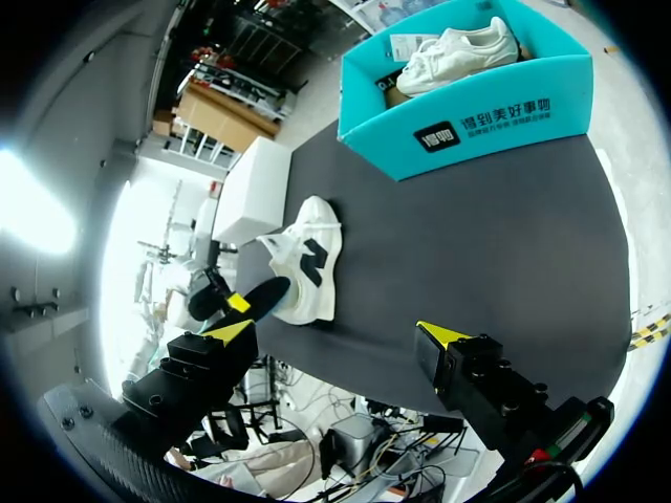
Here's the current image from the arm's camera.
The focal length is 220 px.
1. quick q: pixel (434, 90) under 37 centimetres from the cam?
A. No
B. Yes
B
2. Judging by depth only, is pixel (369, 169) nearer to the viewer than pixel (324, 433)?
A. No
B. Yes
B
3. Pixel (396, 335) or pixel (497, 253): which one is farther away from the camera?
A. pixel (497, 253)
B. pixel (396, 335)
B
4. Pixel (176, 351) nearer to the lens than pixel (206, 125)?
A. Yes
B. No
A
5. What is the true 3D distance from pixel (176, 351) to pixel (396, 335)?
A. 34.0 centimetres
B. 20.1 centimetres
A
